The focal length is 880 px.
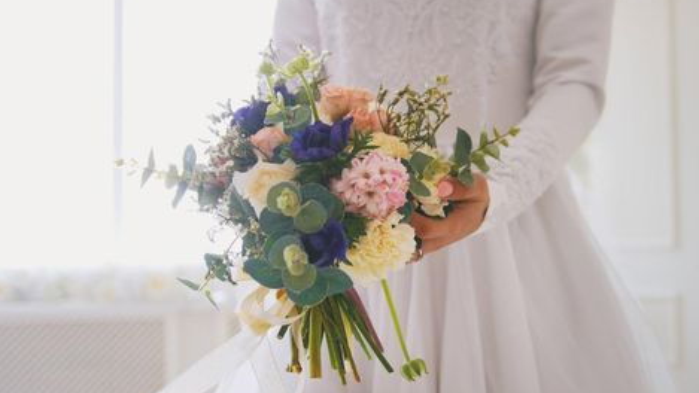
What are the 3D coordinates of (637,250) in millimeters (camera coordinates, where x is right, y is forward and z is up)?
(1125, 3411, -213)

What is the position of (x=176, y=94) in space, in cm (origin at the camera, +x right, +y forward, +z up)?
(-71, 363, 42)

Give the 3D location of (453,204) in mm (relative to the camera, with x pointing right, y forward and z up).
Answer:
(108, 909, -9)

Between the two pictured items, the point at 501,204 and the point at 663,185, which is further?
the point at 663,185

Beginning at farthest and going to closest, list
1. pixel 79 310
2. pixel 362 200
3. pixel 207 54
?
pixel 207 54 → pixel 79 310 → pixel 362 200

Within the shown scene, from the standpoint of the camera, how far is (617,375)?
110 cm

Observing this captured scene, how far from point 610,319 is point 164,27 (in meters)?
2.86

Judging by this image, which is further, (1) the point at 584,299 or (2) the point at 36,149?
(2) the point at 36,149

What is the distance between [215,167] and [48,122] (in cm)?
283

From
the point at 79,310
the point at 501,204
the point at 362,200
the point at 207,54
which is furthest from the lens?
the point at 207,54

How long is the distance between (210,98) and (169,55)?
0.80ft

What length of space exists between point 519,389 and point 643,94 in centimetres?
264

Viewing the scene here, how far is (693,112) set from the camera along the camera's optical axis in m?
3.25

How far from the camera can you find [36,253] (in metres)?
3.43

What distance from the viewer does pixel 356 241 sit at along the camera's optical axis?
2.58ft

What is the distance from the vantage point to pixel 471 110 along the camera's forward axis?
125 cm

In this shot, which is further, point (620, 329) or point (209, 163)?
point (620, 329)

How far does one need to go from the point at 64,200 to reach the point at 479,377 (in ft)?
8.96

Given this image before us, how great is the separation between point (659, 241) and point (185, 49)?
6.73 ft

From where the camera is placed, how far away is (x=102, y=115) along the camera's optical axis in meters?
3.52

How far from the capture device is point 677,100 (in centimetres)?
331

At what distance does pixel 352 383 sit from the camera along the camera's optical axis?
114cm

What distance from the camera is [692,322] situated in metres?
3.20
